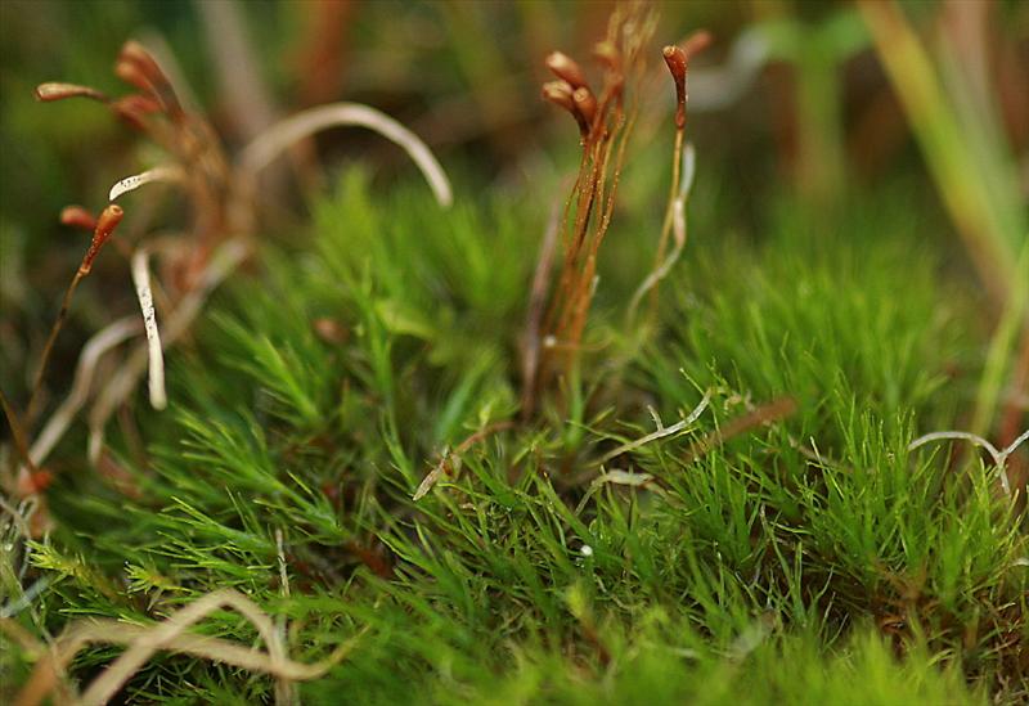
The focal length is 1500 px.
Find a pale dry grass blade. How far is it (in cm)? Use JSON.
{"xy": [171, 336], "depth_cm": 6.6}
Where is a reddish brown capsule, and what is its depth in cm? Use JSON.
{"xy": [679, 80], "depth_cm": 5.7}
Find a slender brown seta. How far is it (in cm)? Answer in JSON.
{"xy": [82, 270], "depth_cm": 5.8}
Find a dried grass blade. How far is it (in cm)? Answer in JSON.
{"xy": [346, 118], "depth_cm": 6.8}
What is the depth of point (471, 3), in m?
0.08
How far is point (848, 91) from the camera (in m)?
0.09
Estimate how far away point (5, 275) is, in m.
0.07
